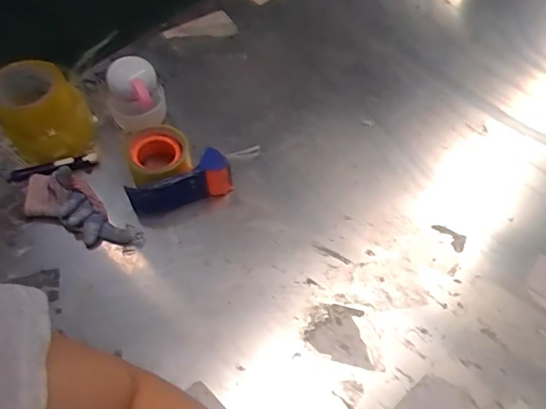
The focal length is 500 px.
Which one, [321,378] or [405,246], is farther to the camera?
[405,246]

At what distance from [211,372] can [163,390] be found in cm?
22.6

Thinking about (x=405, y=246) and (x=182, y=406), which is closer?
(x=182, y=406)

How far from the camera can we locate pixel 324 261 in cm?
66.5

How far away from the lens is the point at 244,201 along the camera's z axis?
27.17 inches

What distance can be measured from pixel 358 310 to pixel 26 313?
45.6 cm

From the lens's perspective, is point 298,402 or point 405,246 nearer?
point 298,402

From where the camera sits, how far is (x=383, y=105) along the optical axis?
2.672 feet

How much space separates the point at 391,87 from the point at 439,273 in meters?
0.33

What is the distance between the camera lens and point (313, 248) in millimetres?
671

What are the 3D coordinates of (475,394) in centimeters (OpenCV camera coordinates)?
(24.4, 22.9, 60.2)

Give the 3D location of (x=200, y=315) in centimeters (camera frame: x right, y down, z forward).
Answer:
(-9.0, 13.9, 62.0)

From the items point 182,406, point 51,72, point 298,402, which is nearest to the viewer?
point 182,406

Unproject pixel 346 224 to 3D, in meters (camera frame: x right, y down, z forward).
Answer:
(0.103, 0.028, 0.696)

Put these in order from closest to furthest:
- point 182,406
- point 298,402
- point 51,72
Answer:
point 182,406 → point 298,402 → point 51,72

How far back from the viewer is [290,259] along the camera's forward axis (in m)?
0.66

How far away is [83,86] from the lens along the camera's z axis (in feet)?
2.38

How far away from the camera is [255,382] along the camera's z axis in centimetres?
58.6

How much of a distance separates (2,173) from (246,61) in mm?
407

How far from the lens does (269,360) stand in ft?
1.97

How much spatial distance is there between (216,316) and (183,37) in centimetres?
44.4

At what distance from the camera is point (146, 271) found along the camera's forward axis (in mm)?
639

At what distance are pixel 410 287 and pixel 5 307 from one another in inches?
20.53
